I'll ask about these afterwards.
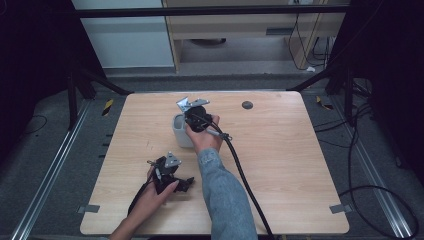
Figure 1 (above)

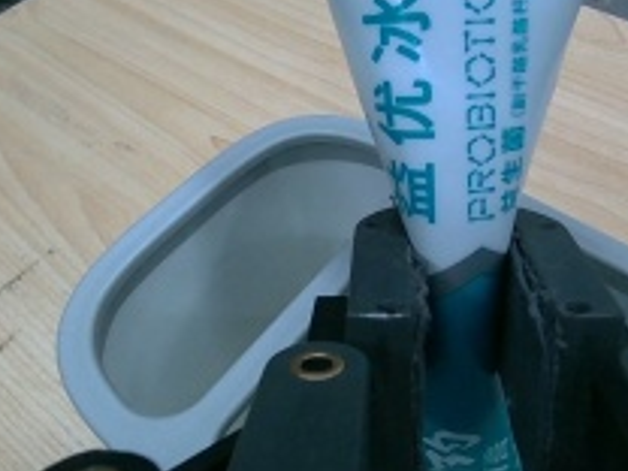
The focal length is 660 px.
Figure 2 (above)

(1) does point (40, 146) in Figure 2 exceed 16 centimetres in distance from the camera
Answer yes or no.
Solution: yes
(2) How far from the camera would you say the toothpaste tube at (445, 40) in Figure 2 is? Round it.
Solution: about 7 centimetres
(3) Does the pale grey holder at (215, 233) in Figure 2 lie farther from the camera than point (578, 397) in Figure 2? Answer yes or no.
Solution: yes
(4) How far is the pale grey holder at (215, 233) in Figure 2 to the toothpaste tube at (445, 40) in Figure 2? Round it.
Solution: about 8 centimetres
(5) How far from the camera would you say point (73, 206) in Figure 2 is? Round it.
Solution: about 29 centimetres
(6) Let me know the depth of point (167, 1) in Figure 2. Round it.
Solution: about 37 centimetres
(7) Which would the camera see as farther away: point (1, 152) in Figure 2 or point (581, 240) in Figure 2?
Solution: point (1, 152) in Figure 2
